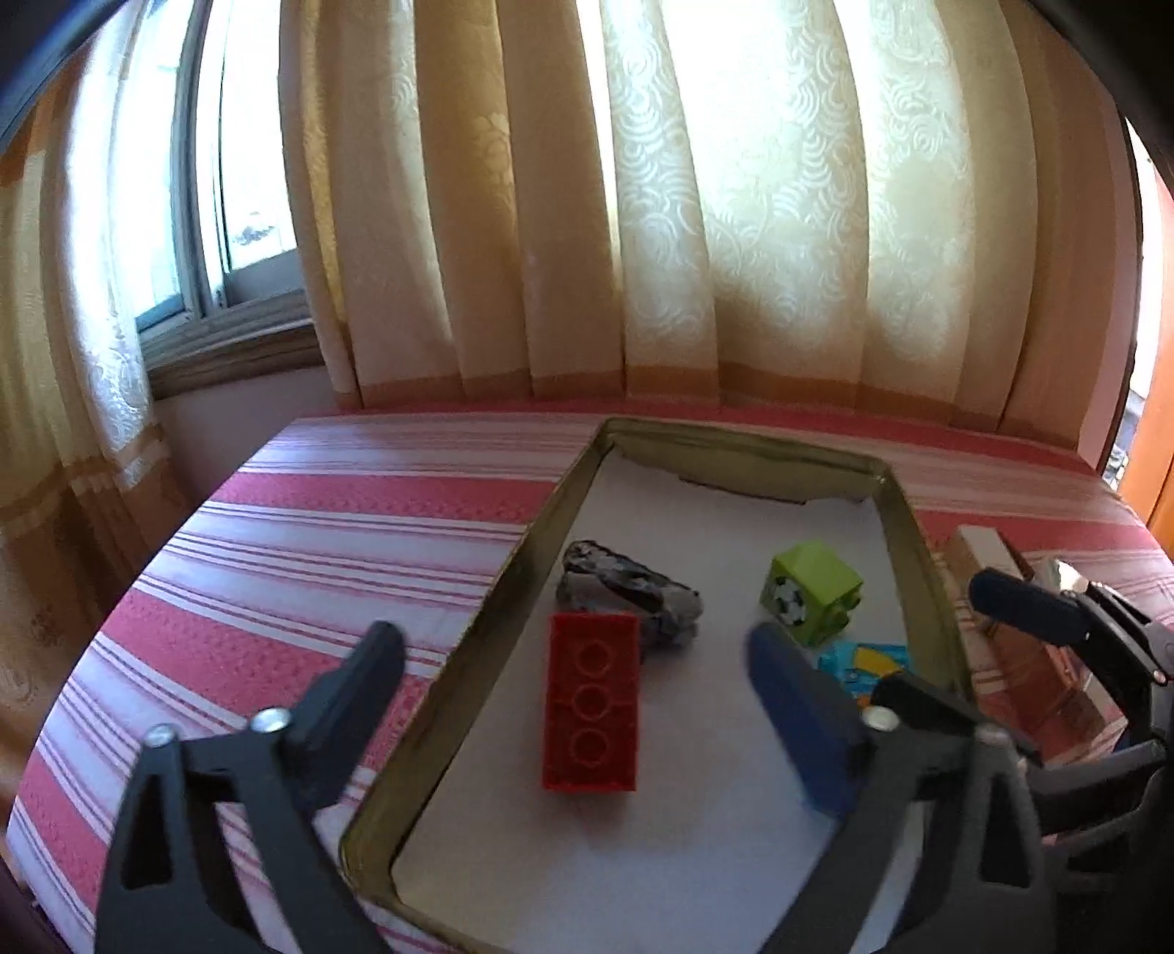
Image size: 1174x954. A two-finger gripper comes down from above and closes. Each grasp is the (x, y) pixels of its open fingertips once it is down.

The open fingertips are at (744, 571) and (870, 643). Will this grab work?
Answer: Yes

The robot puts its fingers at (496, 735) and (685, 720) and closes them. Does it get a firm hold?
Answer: Yes

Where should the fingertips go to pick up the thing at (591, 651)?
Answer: [[518, 721], [667, 722]]

